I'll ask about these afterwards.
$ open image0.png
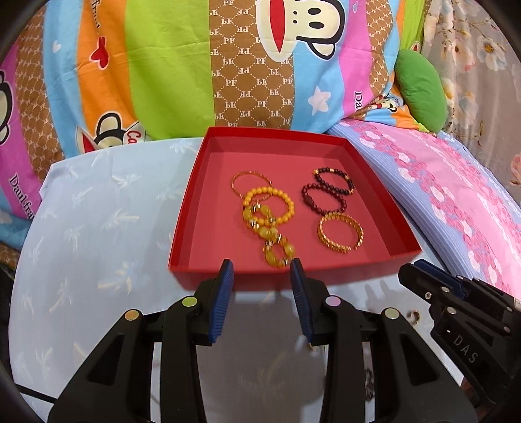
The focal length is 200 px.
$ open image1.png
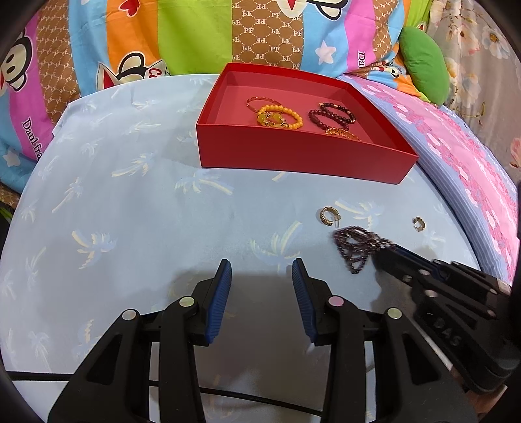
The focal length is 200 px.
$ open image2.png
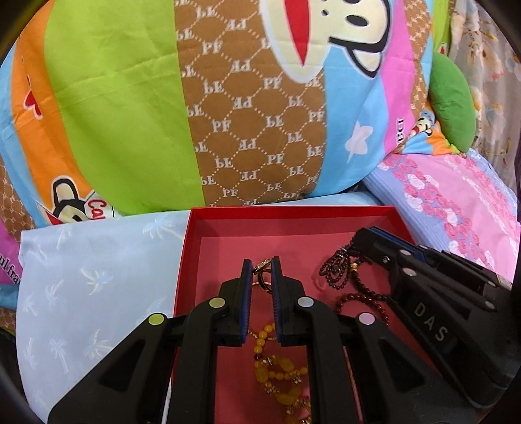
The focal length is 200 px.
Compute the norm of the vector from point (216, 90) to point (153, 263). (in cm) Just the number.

18.9

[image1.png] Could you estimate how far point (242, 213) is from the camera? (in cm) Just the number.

16.2

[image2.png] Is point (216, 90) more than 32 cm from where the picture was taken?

No.

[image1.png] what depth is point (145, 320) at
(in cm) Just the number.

6.9

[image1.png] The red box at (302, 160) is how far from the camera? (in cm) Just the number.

18.2

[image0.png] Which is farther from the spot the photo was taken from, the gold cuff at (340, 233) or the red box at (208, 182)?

red box

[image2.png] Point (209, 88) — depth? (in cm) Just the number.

15.0

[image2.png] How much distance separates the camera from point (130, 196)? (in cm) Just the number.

20.2

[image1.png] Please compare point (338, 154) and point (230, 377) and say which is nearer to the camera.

point (230, 377)

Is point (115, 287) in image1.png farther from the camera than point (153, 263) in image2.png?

No.

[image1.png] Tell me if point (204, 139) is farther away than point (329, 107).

No.

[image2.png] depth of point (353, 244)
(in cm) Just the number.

13.8

